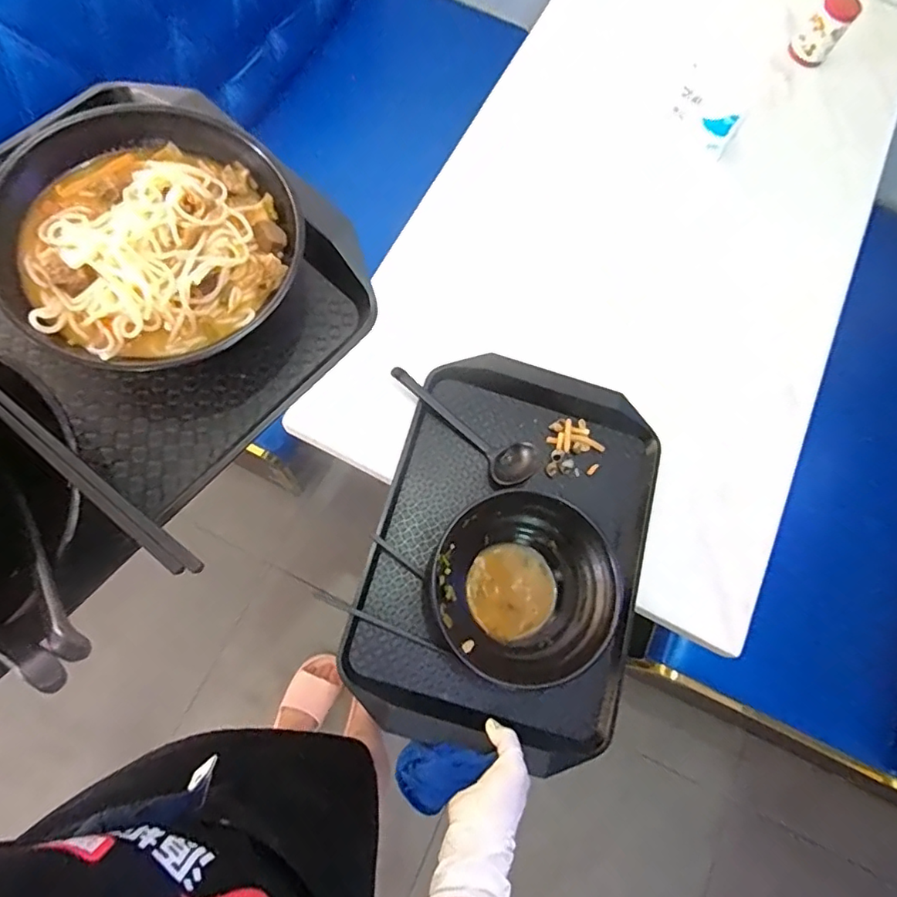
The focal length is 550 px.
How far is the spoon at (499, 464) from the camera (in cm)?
65.8
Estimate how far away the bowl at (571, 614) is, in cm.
57.0
